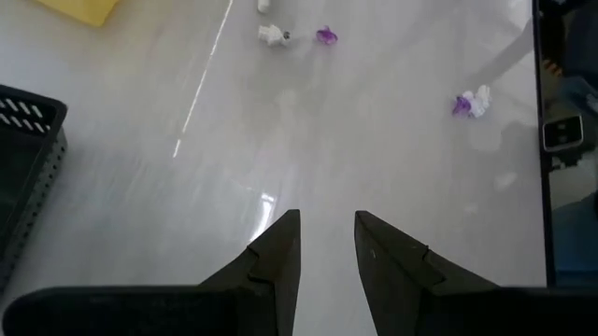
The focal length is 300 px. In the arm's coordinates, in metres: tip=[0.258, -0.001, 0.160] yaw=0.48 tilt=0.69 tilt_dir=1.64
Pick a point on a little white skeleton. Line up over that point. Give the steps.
Little white skeleton: at (277, 37)
Where the gripper would land: (254, 243)
Error right in the image ≈ 0.012 m
Error up in the image ≈ 0.200 m
Image right, in the arm's axes = (cos(yaw), sin(yaw)) = (cos(0.48), sin(0.48)) = (0.887, 0.462)
Image up, in the arm's axes = (-sin(yaw), cos(yaw)) = (-0.462, 0.887)
Move = error right × image right + error up × image up = 0.012 × (0.887, 0.462) + 0.200 × (-0.462, 0.887) = (-0.082, 0.183) m
Target = tip + move = (0.258, -0.001) + (-0.082, 0.183) = (0.176, 0.182) m
Length of the move = √((-0.082)² + 0.183²) = 0.201 m
Lined up already (within 0.02 m)? 0.201 ≥ 0.02, so no
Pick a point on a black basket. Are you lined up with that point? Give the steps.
Black basket: at (32, 113)
Where the gripper would land: (254, 243)
Error right in the image ≈ -0.158 m
Error up in the image ≈ 0.080 m
Image right, in the arm's axes = (cos(yaw), sin(yaw)) = (cos(0.48), sin(0.48)) = (0.887, 0.462)
Image up, in the arm's axes = (-sin(yaw), cos(yaw)) = (-0.462, 0.887)
Move = error right × image right + error up × image up = -0.158 × (0.887, 0.462) + 0.080 × (-0.462, 0.887) = (-0.177, -0.002) m
Target = tip + move = (0.258, -0.001) + (-0.177, -0.002) = (0.081, -0.003) m
Length of the move = √((-0.177)² + (-0.002)²) = 0.177 m
Lined up (within 0.02 m)? 0.177 ≥ 0.02, so no
